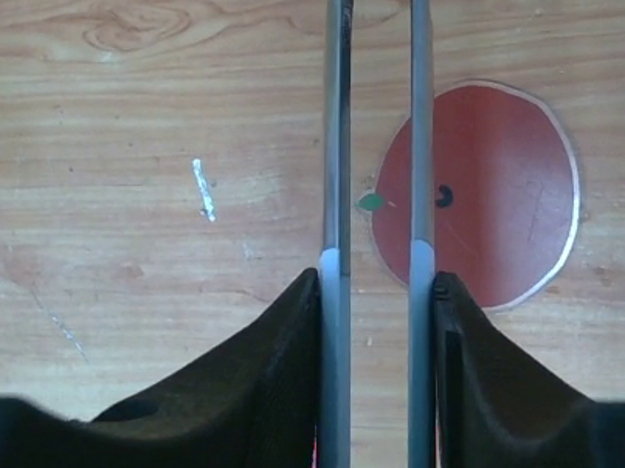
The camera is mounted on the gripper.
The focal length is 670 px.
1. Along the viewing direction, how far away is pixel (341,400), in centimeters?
13.1
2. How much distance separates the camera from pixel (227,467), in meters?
0.068
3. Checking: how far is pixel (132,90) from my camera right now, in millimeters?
281
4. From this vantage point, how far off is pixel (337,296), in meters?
0.138
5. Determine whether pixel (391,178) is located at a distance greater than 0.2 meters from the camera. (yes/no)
Yes
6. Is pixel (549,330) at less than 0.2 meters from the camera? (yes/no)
No
